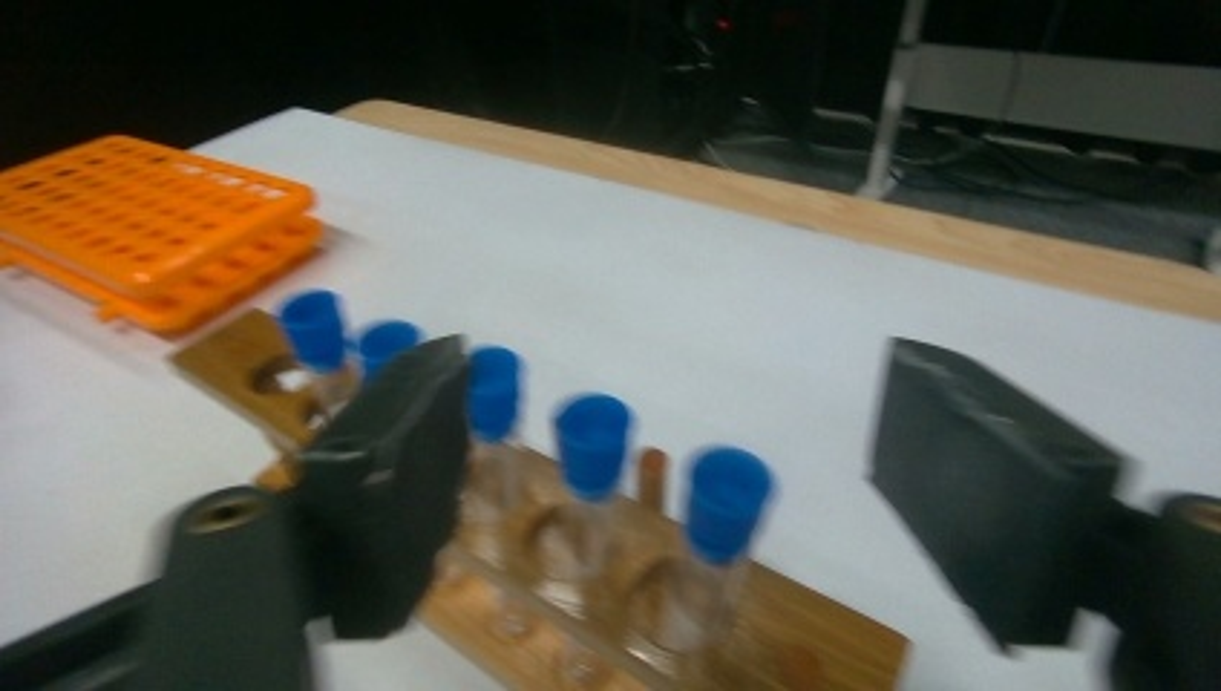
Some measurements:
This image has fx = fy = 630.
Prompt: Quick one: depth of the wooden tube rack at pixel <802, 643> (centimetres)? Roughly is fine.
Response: 13 cm

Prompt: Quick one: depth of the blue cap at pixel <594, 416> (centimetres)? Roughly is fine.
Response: 13 cm

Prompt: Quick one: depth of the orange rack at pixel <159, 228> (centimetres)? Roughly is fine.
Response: 37 cm

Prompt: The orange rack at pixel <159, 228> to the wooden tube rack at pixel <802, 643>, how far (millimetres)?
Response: 416 mm

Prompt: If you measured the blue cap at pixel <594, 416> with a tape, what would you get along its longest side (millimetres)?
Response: 22 mm

